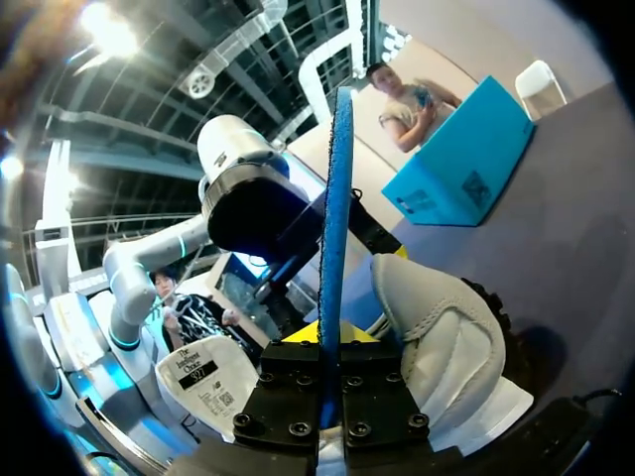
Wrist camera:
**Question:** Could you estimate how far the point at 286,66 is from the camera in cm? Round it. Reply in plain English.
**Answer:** The depth of the point at 286,66 is 365cm.

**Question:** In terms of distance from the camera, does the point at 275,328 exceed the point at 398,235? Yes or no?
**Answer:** yes

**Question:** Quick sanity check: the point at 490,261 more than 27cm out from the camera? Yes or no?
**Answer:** no

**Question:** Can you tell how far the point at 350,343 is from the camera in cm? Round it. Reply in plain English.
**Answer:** Measured from the camera, the point at 350,343 is 8cm away.

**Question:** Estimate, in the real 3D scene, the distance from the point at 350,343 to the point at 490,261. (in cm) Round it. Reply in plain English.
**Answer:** Between the point at 350,343 and the point at 490,261, the distance is 20cm.

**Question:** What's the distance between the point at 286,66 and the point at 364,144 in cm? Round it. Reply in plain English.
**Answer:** distance from the point at 286,66 to the point at 364,144 is roughly 391cm

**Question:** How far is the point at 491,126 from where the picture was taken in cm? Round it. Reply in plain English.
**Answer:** In camera coordinates, the point at 491,126 has a depth of 23cm.

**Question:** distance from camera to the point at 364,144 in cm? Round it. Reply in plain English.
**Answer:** The camera depth at the point at 364,144 is 205cm.

